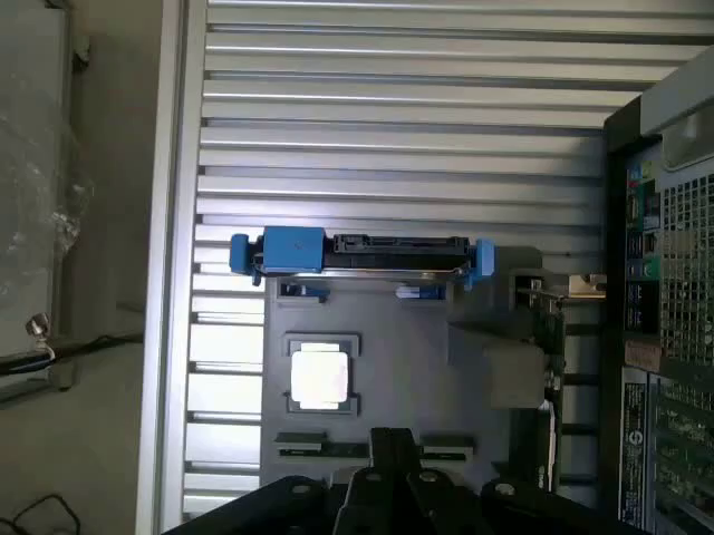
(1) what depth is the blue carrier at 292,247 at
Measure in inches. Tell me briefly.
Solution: Somewhere near 7.4 inches.
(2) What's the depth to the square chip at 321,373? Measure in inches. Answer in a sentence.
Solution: It's roughly 12.7 inches from the lens.
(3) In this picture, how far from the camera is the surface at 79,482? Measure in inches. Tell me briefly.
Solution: Looks like 48.1 inches.
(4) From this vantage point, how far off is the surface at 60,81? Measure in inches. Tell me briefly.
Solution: Depth: 44.7 inches.
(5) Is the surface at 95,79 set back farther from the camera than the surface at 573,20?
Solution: Yes.
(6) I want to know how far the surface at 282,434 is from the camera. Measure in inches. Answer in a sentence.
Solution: The surface at 282,434 sits about 12.9 inches away.
